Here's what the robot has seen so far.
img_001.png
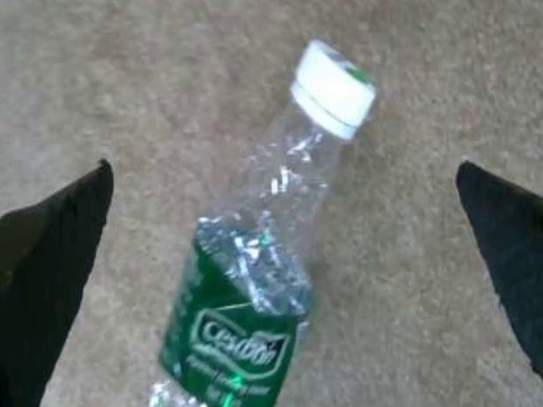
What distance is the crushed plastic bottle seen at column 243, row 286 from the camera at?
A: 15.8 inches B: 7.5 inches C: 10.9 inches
B
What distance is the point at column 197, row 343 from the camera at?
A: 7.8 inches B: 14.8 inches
A
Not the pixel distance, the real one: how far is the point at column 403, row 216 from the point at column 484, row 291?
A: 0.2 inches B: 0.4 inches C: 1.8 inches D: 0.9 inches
C
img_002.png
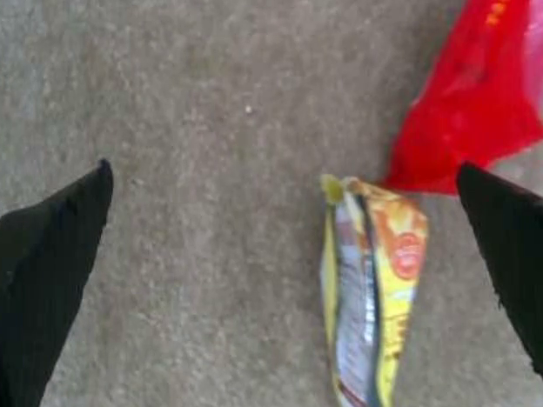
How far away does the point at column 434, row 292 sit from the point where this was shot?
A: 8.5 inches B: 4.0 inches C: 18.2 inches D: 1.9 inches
A
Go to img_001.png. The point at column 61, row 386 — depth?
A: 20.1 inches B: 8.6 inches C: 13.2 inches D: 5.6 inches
C
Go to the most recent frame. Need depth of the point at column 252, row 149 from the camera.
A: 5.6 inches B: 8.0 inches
B
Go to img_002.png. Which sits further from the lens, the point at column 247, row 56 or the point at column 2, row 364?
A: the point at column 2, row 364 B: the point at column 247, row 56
B
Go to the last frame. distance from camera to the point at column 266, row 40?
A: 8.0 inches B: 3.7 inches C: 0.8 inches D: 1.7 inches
A
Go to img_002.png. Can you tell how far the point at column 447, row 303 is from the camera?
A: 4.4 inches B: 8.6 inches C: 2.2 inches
B
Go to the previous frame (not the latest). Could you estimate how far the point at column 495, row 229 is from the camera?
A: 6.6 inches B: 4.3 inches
B
